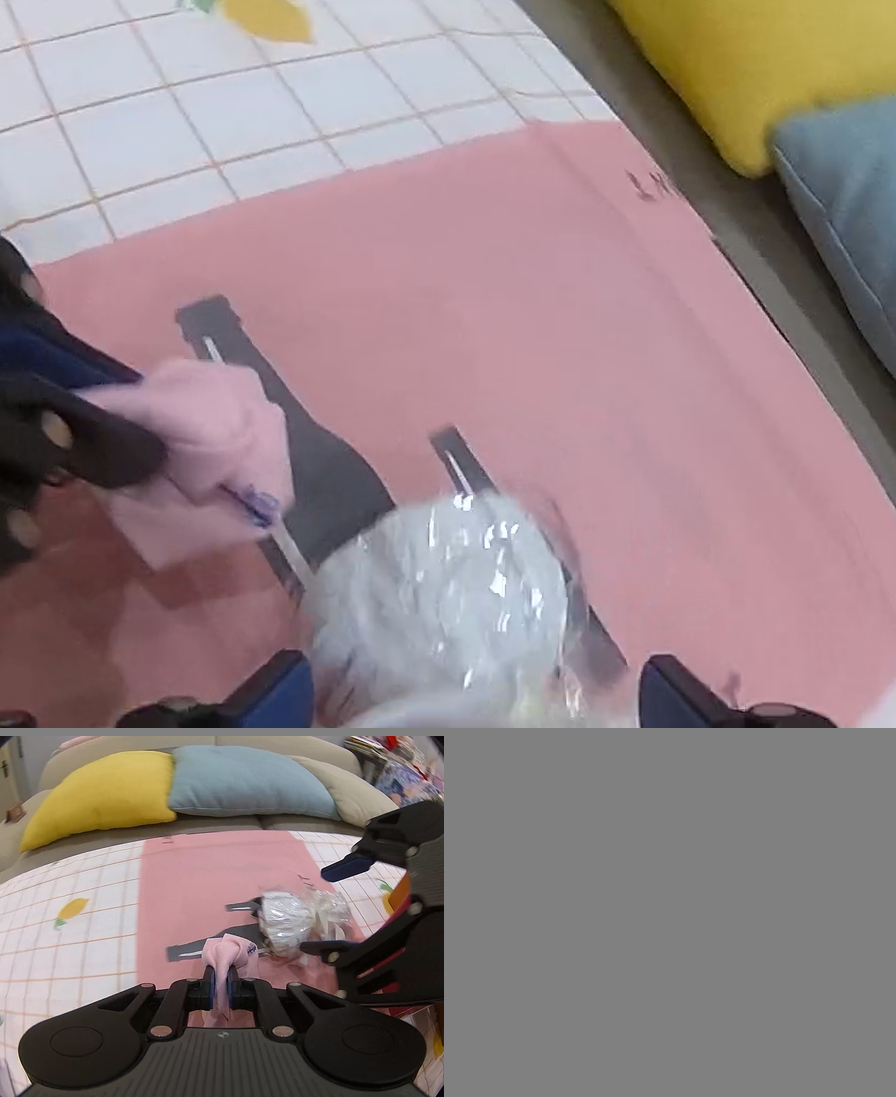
The camera is separated from the spot at pixel 883,506 by 32.7 centimetres.
The segment joining the spot at pixel 750,81 and the spot at pixel 626,528 has a length of 25.7 centimetres.
Relative to the camera, the spot at pixel 750,81 sits at a depth of 38.2 centimetres.
Along the camera's viewing axis, the spot at pixel 603,293 is 32.2 centimetres out.
Out of the spot at pixel 518,192 and the spot at pixel 684,480, closest to the camera is the spot at pixel 684,480.
The distance from the spot at pixel 883,506 to the spot at pixel 684,480 is 12.2 centimetres.
